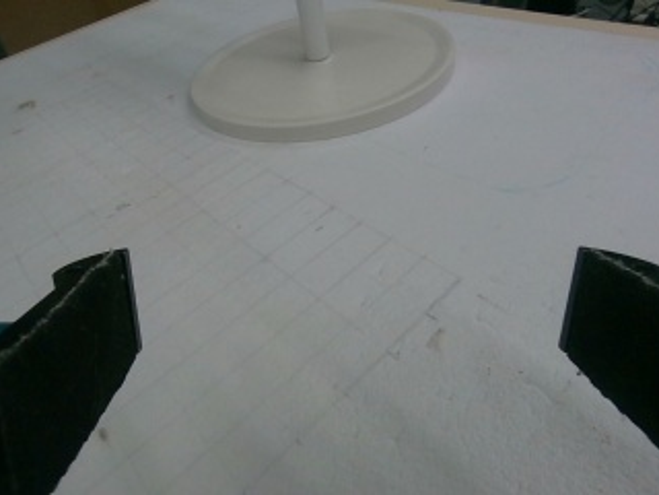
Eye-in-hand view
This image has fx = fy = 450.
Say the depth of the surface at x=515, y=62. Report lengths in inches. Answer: 12.9 inches
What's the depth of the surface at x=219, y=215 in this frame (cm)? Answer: 24.6 centimeters
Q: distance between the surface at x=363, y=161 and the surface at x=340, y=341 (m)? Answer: 0.124 meters
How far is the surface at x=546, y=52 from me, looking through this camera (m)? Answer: 0.331 meters
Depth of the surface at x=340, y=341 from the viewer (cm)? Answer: 17.9 centimeters
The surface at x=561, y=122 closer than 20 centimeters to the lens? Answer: No
